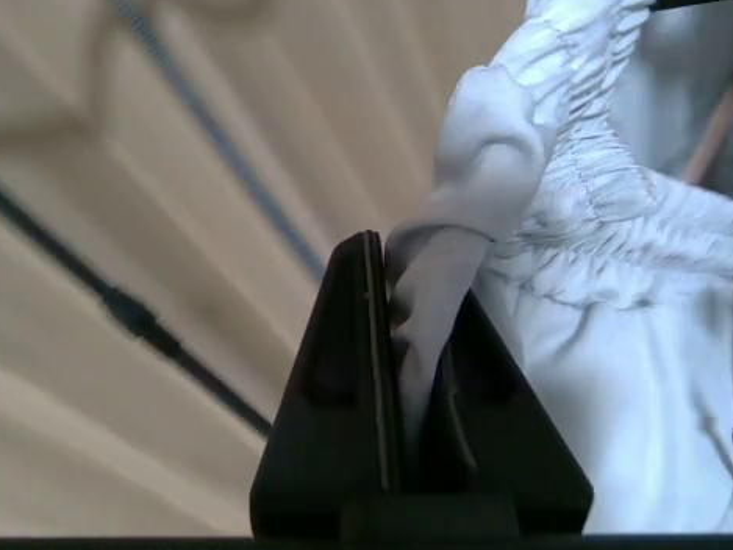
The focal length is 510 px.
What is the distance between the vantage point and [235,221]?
69.2 cm

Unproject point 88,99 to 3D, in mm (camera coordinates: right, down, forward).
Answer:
(-322, -204, 576)

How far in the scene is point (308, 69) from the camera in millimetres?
666

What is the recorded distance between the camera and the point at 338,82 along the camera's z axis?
670mm

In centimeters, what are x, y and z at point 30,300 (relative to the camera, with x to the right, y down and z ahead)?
(-44.6, 3.4, 66.0)

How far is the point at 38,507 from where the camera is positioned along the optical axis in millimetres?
808

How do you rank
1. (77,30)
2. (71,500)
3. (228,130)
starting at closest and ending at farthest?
1. (77,30)
2. (228,130)
3. (71,500)

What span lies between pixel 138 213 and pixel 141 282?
0.306ft

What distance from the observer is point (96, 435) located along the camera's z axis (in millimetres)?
762

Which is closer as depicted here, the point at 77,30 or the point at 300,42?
the point at 77,30

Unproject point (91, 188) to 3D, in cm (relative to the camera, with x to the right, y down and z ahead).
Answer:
(-34.2, -10.8, 62.0)

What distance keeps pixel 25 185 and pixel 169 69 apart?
0.679 ft

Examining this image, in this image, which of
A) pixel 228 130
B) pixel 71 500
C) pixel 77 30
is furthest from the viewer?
pixel 71 500

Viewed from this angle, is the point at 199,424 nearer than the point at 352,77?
No

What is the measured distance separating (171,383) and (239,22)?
1.839 ft

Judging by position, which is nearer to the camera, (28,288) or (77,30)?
(77,30)

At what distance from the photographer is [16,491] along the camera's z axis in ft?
2.56

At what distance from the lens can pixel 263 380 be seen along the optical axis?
2.929 feet

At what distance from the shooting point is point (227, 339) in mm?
821

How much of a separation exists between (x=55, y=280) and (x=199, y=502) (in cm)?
52.3

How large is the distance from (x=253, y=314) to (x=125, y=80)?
42.3 cm

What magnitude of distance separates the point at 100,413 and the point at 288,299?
32.9cm

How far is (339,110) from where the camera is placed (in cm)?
70.5
